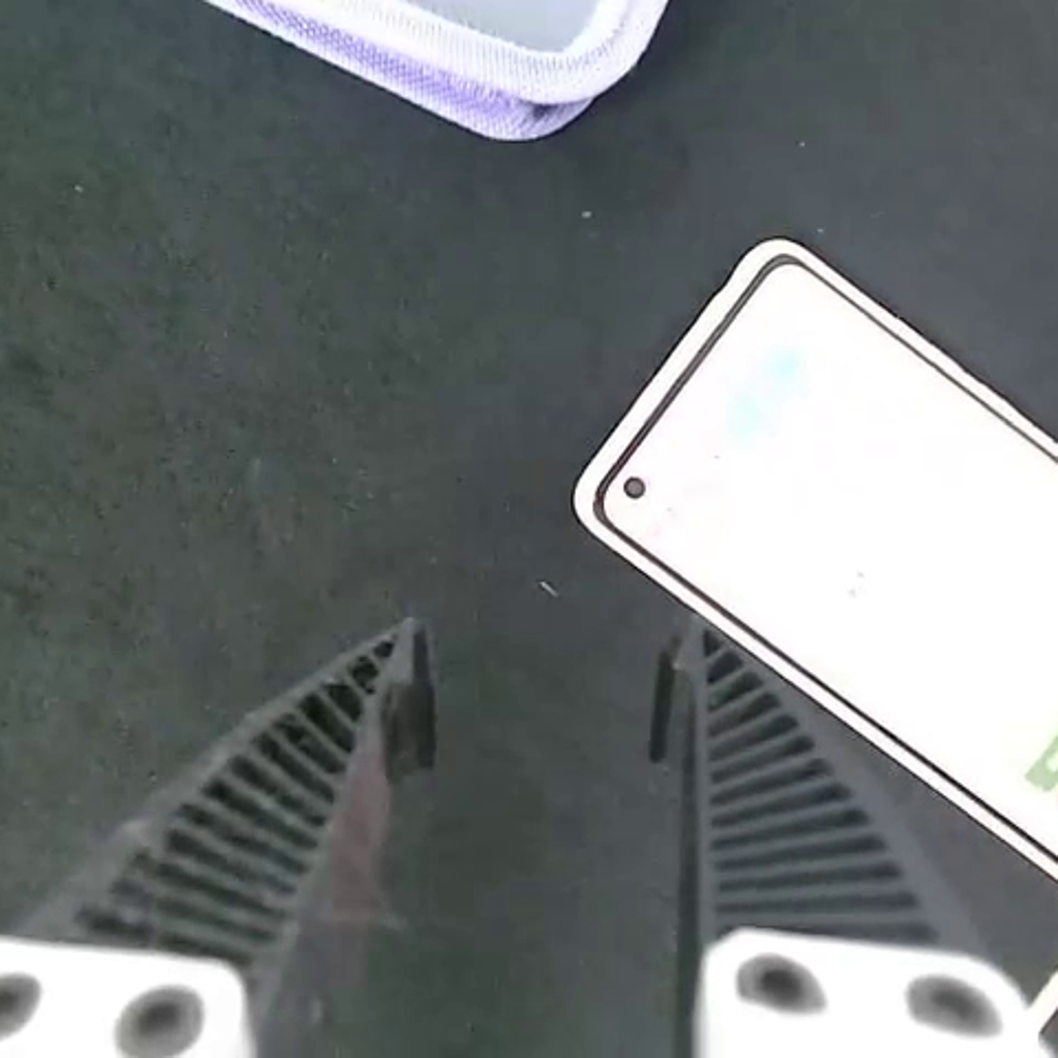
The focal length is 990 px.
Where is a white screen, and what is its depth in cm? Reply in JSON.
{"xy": [904, 574], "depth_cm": 22.9}
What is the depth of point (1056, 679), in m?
0.23
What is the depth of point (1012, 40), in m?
0.23
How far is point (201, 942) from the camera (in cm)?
8.4
